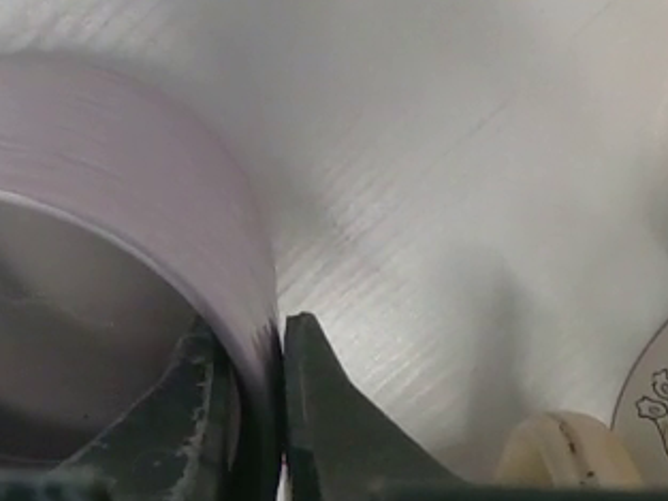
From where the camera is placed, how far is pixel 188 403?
0.322 ft

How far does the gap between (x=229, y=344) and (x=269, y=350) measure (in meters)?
0.012

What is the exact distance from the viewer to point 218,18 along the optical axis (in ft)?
0.596

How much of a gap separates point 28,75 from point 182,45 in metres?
0.038

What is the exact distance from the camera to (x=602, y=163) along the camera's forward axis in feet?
0.680

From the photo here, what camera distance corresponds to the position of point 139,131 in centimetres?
14.6

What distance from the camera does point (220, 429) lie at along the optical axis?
3.69 inches

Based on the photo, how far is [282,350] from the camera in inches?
5.28

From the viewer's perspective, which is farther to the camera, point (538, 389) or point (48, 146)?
point (538, 389)

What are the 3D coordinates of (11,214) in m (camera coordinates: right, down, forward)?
(-0.073, -0.008, 0.183)

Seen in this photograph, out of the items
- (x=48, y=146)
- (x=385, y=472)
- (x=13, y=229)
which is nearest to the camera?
(x=385, y=472)

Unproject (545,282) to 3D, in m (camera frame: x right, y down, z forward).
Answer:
(0.053, 0.008, 0.215)

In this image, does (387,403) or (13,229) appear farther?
(387,403)

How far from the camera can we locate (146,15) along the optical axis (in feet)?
0.587

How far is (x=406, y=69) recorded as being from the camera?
19.2 centimetres

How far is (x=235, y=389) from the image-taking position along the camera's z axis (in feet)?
0.371

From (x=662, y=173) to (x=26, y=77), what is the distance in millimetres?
151

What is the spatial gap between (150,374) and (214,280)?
3.47 inches

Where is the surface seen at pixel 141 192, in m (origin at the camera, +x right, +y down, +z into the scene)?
(-0.029, -0.009, 0.123)

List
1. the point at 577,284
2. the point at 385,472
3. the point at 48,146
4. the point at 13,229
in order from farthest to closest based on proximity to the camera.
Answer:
1. the point at 577,284
2. the point at 13,229
3. the point at 48,146
4. the point at 385,472

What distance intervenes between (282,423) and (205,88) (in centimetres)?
9.2

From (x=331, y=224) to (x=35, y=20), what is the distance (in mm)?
82

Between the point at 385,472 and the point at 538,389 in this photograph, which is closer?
the point at 385,472
